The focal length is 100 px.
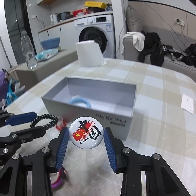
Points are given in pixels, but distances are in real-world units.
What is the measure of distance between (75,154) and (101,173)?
5.8 centimetres

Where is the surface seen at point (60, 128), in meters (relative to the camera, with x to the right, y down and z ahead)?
(-0.077, 0.062, 0.198)

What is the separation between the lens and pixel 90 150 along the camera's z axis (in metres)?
0.167

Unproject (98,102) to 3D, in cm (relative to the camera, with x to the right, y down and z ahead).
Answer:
(0.1, 1.0, 26.8)

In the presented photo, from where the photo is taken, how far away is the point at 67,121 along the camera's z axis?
21.1cm

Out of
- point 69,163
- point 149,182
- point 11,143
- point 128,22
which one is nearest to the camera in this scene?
point 149,182

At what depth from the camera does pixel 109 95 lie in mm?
249

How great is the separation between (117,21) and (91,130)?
4.655 ft

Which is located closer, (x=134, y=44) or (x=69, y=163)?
(x=69, y=163)

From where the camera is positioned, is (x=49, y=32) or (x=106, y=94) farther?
(x=49, y=32)

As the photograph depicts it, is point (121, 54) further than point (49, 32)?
No

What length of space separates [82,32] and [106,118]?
4.957 ft

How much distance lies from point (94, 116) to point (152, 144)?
0.124 meters

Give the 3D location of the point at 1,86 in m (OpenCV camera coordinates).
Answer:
(-1.088, -0.153, 0.810)

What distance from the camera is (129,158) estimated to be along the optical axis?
6.3 cm

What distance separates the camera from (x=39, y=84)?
0.388m

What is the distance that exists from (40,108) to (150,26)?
5.713ft

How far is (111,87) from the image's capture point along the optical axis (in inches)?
9.29

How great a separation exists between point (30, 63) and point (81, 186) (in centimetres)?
57.1

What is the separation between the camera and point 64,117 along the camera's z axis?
8.11 inches

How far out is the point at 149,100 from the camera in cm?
26.5

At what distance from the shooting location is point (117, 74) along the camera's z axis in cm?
39.9

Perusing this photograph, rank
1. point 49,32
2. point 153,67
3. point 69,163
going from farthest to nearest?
point 49,32 > point 153,67 > point 69,163
